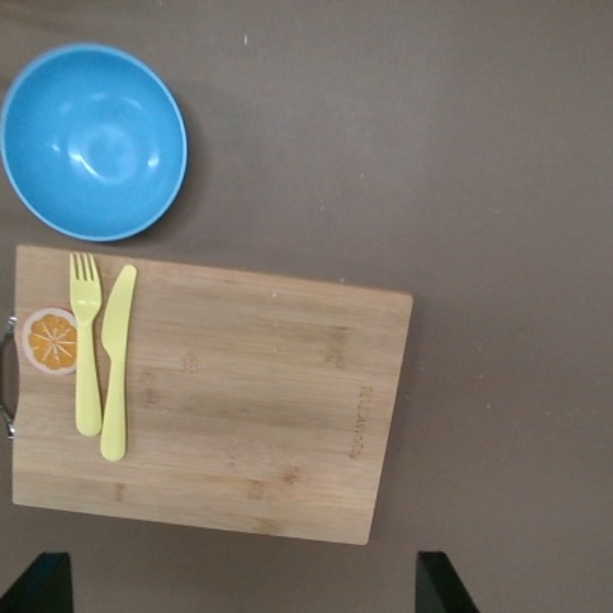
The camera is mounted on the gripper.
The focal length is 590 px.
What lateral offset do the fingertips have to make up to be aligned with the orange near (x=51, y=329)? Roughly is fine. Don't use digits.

Left: eighteen centimetres.

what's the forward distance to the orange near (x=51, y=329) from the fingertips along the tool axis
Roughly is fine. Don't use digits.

Thirty-three centimetres.

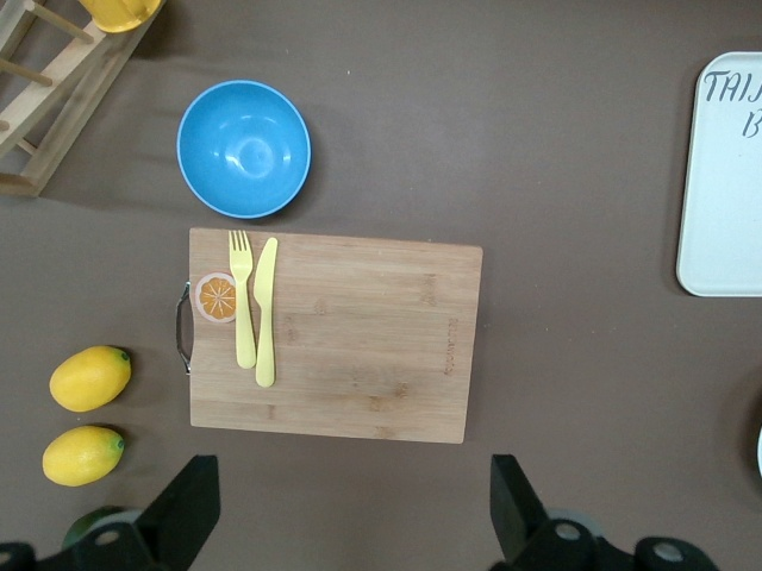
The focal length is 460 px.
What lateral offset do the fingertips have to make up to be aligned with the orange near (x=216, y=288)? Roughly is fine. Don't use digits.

Left: eighteen centimetres.

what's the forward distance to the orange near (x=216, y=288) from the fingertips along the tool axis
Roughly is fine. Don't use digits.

Thirty-six centimetres.

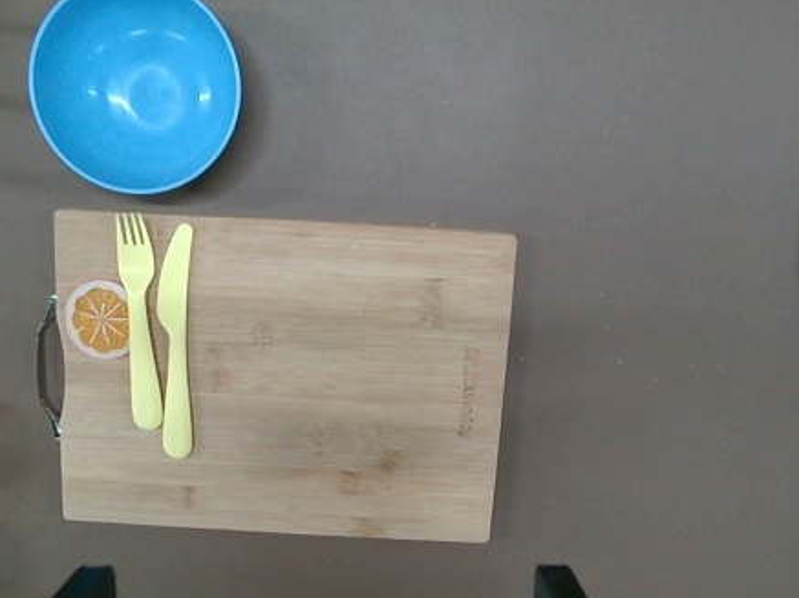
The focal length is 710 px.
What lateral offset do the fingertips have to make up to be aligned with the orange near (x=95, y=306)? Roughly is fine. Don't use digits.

Left: nineteen centimetres.

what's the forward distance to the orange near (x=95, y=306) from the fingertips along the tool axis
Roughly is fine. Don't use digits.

Thirty-five centimetres.

